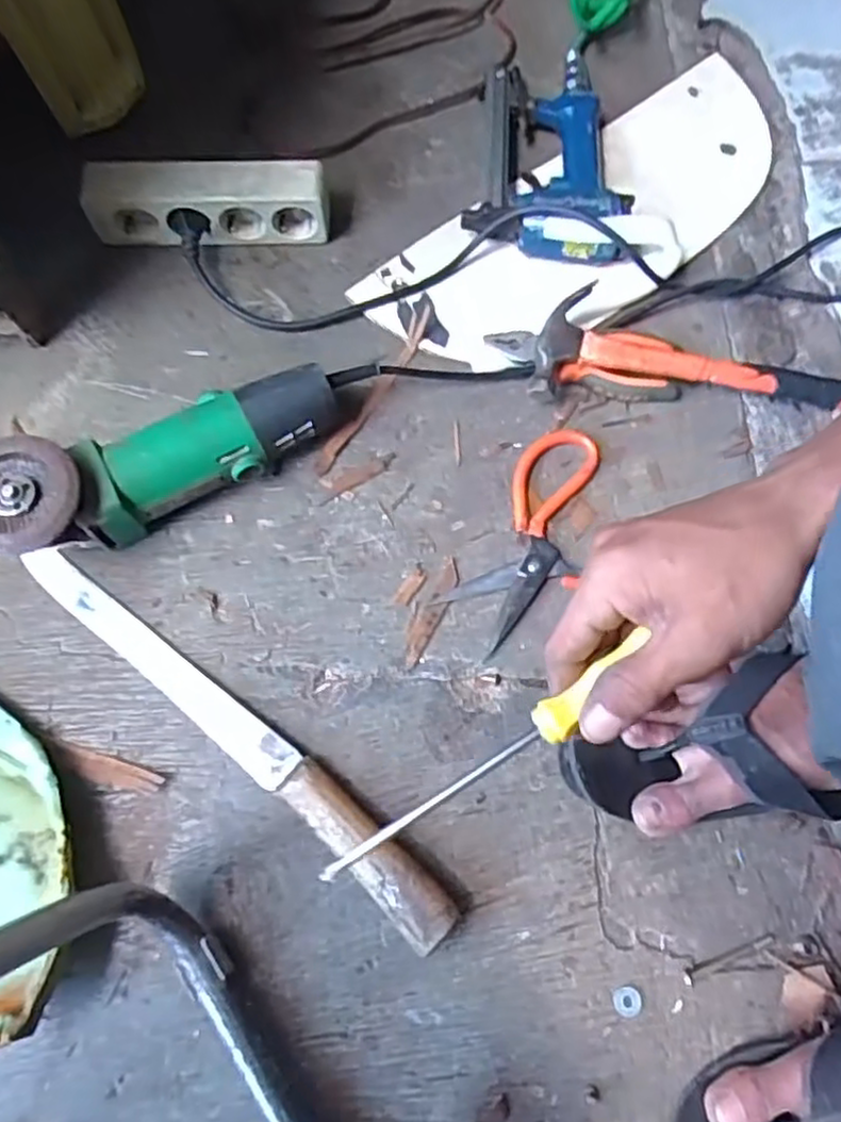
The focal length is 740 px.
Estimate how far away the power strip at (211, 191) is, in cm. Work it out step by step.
Opposite edges: (79, 204), (329, 202)
Real size ≈ 21.2 cm
Apparent size = √((329 − 79)² + (204 − 202)²) = 250 px
Depth = focal length × real size / apparent size = 740 × 21.2 / 250 = 62.8 cm
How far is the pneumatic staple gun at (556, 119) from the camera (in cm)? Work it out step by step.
Opposite edges: (575, 47), (575, 263)
Real size ≈ 19.2 cm
Apparent size = 263 − 47 = 216 px
Depth = focal length × real size / apparent size = 740 × 19.2 / 216 = 65.8 cm
